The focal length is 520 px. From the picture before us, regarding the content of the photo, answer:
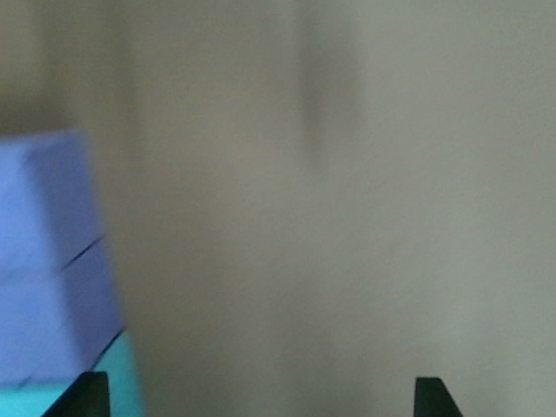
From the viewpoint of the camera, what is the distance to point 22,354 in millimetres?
266

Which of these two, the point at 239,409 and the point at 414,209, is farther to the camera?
the point at 239,409

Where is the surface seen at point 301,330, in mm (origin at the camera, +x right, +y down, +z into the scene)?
(14, 73, 310)

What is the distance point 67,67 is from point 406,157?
0.19 metres

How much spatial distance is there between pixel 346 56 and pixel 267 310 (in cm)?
15.2

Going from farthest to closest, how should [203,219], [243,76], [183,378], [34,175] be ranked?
1. [183,378]
2. [203,219]
3. [243,76]
4. [34,175]

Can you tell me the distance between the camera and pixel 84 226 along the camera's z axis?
11.65 inches

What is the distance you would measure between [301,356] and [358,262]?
6.9 cm

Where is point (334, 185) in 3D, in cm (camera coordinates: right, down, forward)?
(3.2, -1.3, 28.8)

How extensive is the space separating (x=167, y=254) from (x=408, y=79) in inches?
6.59

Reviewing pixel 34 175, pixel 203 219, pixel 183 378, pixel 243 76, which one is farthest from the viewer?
pixel 183 378

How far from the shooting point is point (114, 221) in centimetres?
30.4

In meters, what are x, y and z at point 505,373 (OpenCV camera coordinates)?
(0.138, 0.100, 0.307)

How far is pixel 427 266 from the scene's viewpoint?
0.29m

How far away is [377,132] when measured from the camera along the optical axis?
280mm

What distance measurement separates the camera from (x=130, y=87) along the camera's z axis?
0.28 m

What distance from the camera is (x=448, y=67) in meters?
0.27

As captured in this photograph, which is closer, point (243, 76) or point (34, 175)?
point (34, 175)

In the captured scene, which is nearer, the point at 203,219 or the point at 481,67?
the point at 481,67

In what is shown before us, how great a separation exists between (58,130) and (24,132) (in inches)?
0.78

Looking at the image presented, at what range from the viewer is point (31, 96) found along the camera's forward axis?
0.29m

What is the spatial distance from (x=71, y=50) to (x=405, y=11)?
17.9 centimetres

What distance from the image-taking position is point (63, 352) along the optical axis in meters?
0.27
